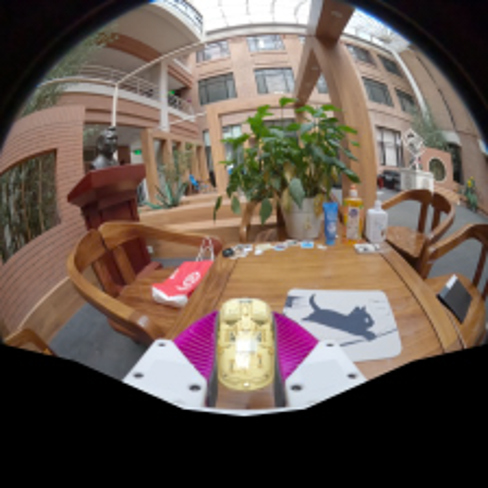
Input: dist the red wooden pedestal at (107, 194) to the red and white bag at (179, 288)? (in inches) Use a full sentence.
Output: The real-world distance between the red wooden pedestal at (107, 194) and the red and white bag at (179, 288) is approximately 42.0 inches.
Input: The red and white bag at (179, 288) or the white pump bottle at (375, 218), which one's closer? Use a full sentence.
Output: Looking at the white pump bottle at (375, 218) and the red and white bag at (179, 288), the camera sits closer to the white pump bottle.
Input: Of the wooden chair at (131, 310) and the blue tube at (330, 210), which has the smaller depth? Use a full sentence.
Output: Out of the wooden chair at (131, 310) and the blue tube at (330, 210), closest to the camera is the wooden chair.
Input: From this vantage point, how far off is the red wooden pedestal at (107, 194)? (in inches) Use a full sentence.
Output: The estimated depth of the red wooden pedestal at (107, 194) from the camera is 45.9 inches.
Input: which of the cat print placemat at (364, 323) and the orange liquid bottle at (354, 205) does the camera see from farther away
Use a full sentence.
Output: Of the cat print placemat at (364, 323) and the orange liquid bottle at (354, 205), the more remote from the camera is the orange liquid bottle.
